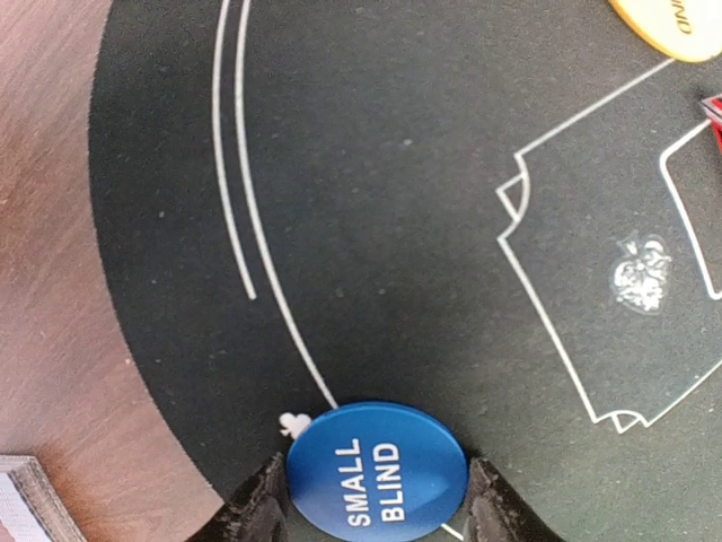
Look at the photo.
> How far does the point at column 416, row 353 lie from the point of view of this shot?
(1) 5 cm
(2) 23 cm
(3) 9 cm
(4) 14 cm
3
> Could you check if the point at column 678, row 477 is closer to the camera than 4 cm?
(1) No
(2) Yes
1
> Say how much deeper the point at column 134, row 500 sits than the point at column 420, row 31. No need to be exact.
3 cm
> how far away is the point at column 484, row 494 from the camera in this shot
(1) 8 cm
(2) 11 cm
1
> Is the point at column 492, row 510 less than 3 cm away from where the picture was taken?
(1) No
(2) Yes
1
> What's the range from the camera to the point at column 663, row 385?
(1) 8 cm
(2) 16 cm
1
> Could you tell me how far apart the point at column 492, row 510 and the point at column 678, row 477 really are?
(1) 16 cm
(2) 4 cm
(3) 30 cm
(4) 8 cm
4
